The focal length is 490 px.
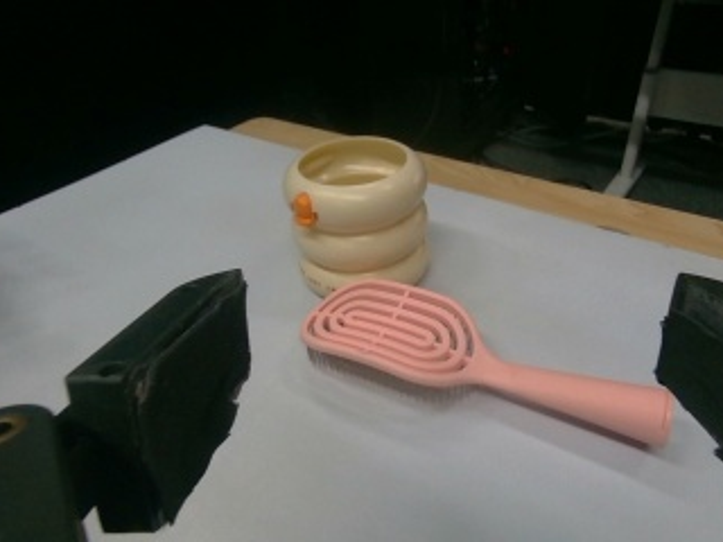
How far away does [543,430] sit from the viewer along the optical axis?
0.272m

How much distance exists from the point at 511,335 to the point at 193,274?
26.7 cm

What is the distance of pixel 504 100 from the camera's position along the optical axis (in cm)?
200.5

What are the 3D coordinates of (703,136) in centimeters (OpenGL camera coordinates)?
(134.6, 53.1, -181.4)

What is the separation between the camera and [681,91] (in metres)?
1.435

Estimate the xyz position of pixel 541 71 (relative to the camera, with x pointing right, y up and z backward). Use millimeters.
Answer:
(691, 771, -1832)

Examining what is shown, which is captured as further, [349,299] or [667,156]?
[667,156]

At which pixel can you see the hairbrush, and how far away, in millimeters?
(457,353), 290 millimeters

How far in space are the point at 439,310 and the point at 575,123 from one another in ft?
5.556

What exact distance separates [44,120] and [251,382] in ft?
2.344

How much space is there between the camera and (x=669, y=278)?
0.358 m

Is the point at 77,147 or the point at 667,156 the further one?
the point at 667,156

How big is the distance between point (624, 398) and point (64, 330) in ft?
1.278

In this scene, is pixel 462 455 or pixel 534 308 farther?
pixel 534 308

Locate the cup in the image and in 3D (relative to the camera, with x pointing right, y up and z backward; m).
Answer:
(360, 213), at (0.000, 0.038, -0.323)

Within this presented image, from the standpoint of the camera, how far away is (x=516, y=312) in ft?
1.146

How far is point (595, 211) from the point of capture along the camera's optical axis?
1.567 feet

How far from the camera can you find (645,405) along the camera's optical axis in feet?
0.786

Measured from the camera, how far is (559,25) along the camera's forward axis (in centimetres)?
164.6
